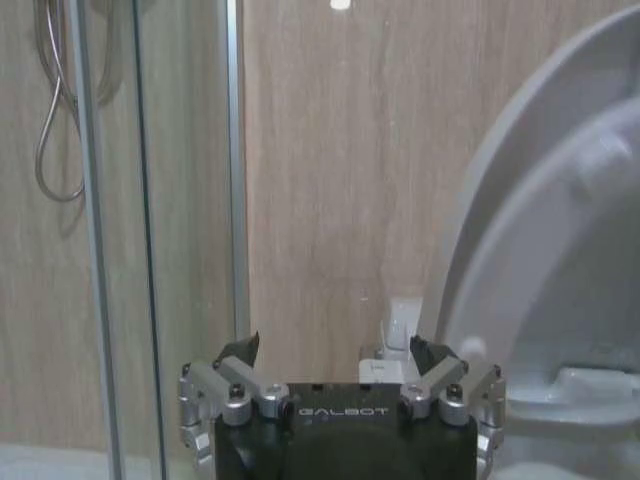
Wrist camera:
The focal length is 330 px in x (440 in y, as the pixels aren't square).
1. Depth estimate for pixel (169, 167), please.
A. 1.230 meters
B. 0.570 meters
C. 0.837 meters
C
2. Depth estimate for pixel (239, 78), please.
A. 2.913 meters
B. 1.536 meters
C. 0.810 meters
C
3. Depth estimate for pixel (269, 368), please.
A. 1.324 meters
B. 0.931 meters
B
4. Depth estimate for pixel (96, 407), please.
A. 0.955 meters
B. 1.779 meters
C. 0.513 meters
A
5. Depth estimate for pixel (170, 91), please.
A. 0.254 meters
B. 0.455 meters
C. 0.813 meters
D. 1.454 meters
C
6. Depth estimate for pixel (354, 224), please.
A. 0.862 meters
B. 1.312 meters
A
